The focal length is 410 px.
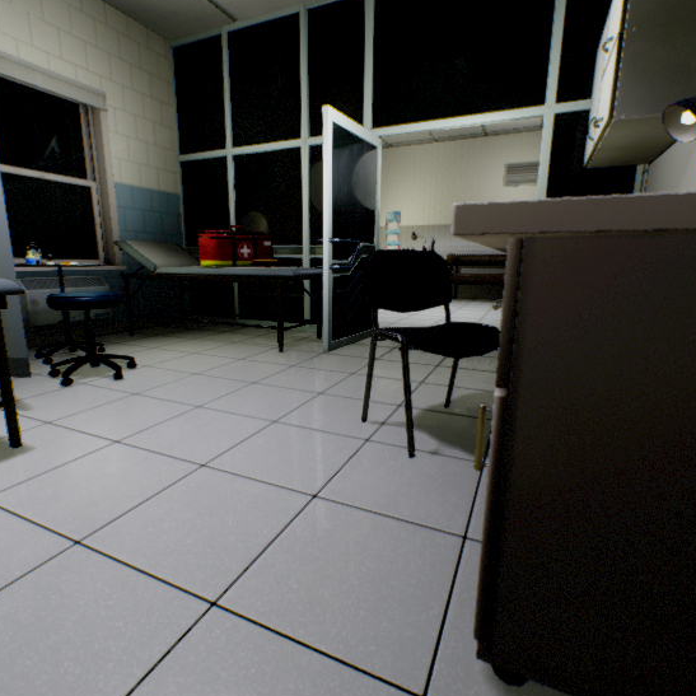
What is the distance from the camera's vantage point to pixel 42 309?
3621 millimetres

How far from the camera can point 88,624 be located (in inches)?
35.3

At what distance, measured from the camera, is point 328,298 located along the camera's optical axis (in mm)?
3481

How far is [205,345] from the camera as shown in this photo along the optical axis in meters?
3.87

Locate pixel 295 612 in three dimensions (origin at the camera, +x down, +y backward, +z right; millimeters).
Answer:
(610, -938, -121)

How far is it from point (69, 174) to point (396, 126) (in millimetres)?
3269

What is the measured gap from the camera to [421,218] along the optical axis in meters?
9.16

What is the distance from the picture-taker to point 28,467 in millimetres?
1563

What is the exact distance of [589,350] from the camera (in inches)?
24.2

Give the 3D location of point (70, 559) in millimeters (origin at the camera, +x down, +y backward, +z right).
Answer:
(571, -1088, -752)

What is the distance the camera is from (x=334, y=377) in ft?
9.35

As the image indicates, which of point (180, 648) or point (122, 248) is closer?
point (180, 648)

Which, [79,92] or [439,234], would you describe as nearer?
[79,92]

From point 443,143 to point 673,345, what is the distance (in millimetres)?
9348

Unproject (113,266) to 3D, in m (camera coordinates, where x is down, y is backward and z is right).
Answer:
(-0.86, -4.24, -2.47)

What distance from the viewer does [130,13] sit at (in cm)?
415

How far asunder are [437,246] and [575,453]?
29.5 ft

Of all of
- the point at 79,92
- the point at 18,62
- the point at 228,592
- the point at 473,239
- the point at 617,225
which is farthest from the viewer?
the point at 79,92

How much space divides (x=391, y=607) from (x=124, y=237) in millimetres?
4687

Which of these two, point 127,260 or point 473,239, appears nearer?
point 473,239

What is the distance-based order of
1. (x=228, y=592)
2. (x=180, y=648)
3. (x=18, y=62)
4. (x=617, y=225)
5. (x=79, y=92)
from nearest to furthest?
1. (x=617, y=225)
2. (x=180, y=648)
3. (x=228, y=592)
4. (x=18, y=62)
5. (x=79, y=92)

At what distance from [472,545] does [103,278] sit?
4.46 m

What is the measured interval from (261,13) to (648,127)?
12.8 feet
